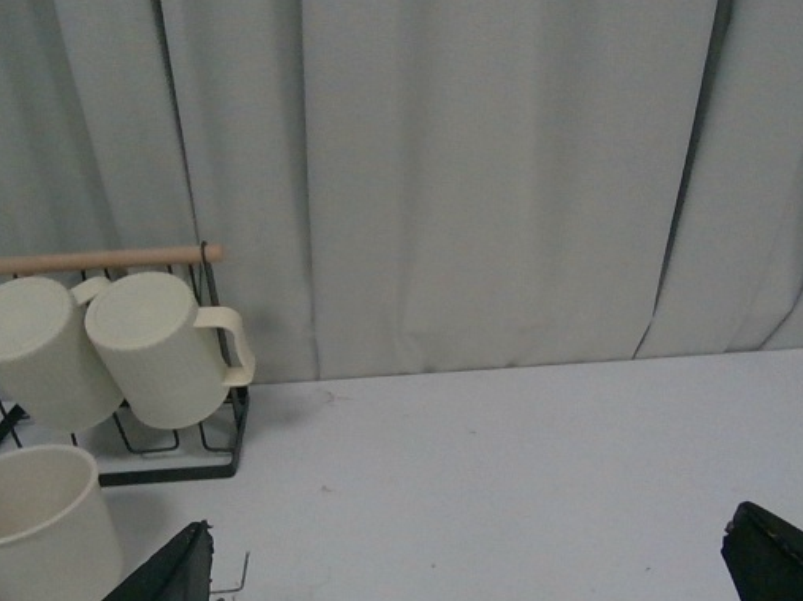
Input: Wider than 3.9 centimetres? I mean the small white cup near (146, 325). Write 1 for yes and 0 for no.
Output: 1
